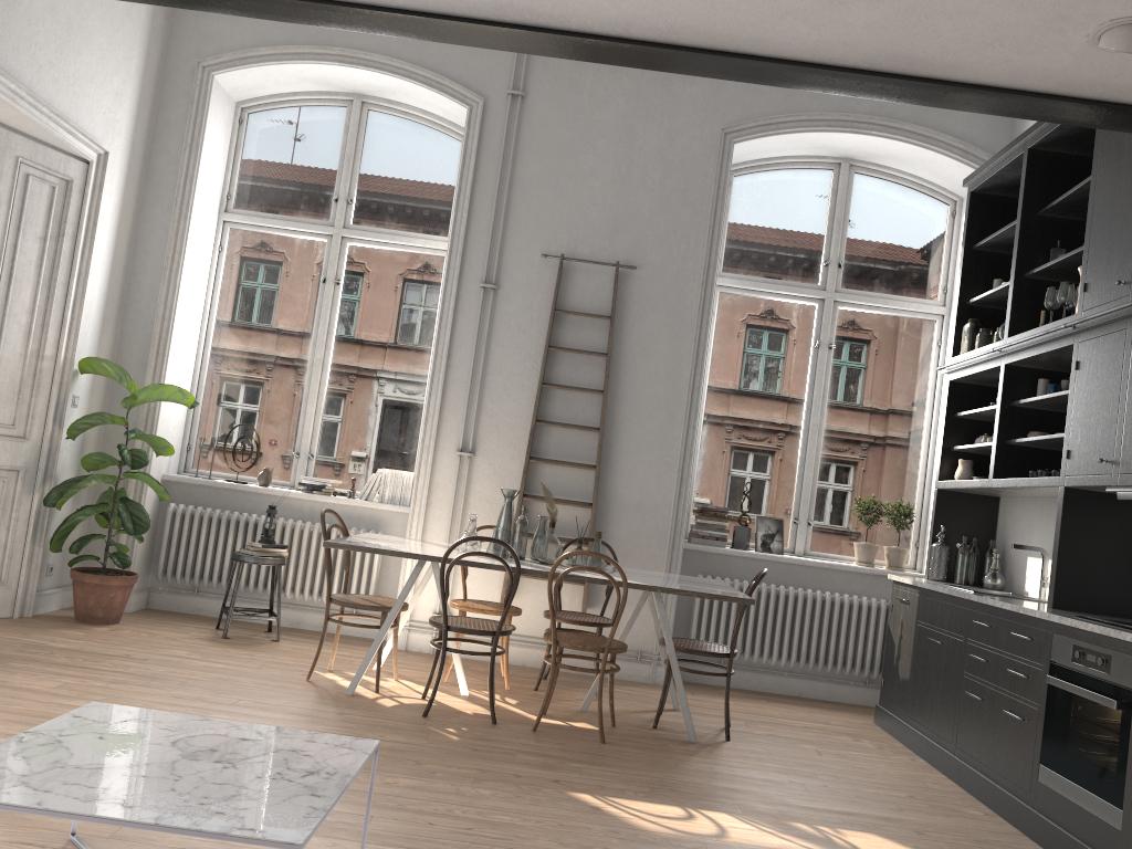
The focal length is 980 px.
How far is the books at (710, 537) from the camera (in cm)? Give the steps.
Opposite edges: (689, 534), (727, 537)
Physical size ≈ 27.4 cm
Size in the image = √((727 - 689)² + (537 - 534)²) = 38 px
Depth = focal length · physical size / size in the image = 980 · 27.4 / 38 = 706.6 cm
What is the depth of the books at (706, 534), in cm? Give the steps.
Opposite edges: (689, 532), (727, 535)
Physical size ≈ 27.4 cm
Size in the image = √((727 - 689)² + (535 - 532)²) = 38 px
Depth = focal length · physical size / size in the image = 980 · 27.4 / 38 = 706.6 cm
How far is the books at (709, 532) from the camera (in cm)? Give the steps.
Opposite edges: (691, 530), (728, 533)
Physical size ≈ 26.0 cm
Size in the image = √((728 - 691)² + (533 - 530)²) = 37 px
Depth = focal length · physical size / size in the image = 980 · 26.0 / 37 = 688.6 cm
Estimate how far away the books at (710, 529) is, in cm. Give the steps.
Opposite edges: (691, 529), (728, 529)
Physical size ≈ 26.0 cm
Size in the image = 728 - 691 = 37 px
Depth = focal length · physical size / size in the image = 980 · 26.0 / 37 = 688.6 cm
